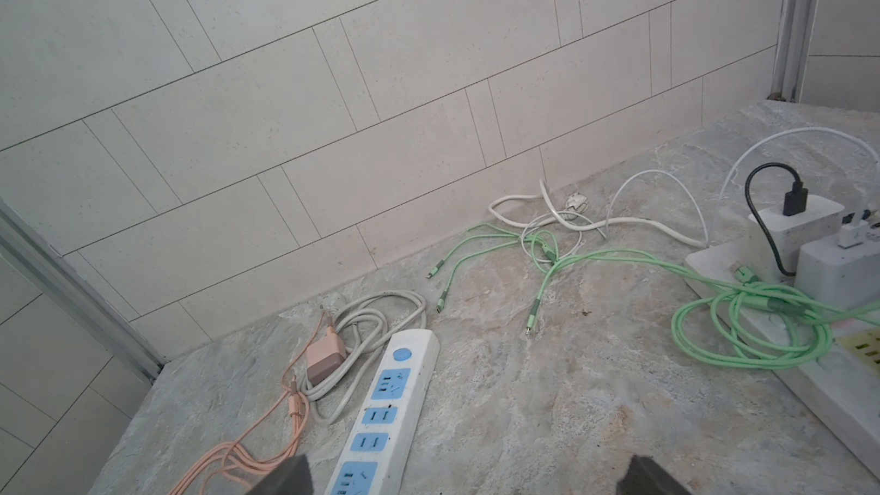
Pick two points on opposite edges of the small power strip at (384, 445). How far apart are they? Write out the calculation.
True span: about 5.5 cm
Opposite edges: (350, 432), (407, 455)
Span in pixels = sqrt((407 - 350)^2 + (455 - 432)^2) = 61 px
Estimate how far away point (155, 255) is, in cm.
54.3
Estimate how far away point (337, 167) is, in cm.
55.0
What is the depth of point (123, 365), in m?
0.556
